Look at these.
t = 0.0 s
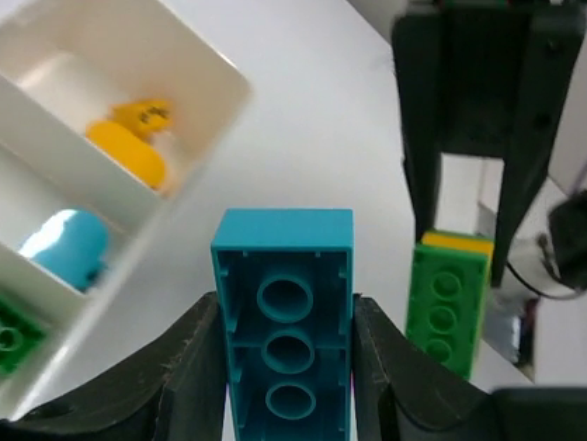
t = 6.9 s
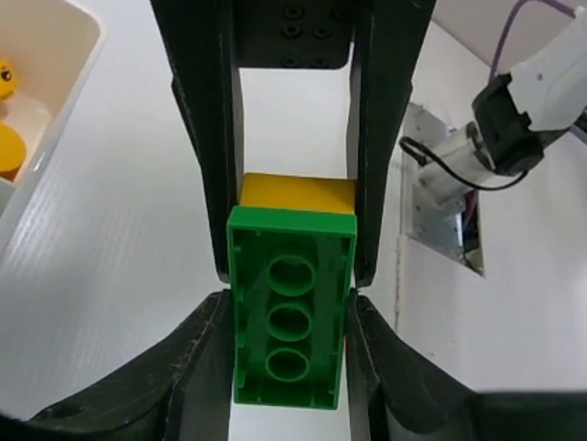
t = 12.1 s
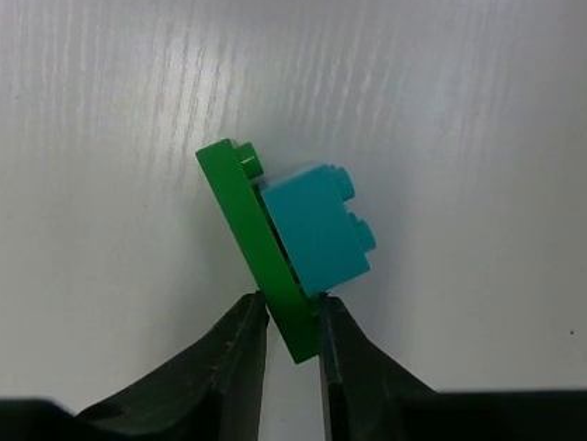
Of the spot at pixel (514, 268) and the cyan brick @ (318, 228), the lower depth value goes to the cyan brick @ (318, 228).
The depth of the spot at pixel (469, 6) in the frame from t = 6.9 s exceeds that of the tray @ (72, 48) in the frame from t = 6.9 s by 41.8 cm.
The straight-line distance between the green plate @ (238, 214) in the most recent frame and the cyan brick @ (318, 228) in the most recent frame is 2.2 cm.
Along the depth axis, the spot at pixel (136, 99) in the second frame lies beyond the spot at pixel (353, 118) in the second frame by 30.6 cm.
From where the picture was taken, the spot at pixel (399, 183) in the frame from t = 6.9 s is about 61.9 cm away.
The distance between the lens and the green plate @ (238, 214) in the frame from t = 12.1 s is 14.8 cm.
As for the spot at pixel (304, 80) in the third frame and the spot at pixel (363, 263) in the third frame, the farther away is the spot at pixel (304, 80) in the third frame.
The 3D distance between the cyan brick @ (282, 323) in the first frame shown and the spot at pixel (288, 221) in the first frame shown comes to 2.5 cm.
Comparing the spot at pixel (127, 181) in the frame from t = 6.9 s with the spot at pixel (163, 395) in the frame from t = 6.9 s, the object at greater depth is the spot at pixel (127, 181) in the frame from t = 6.9 s.
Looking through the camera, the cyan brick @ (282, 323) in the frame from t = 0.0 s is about 13.2 cm away.
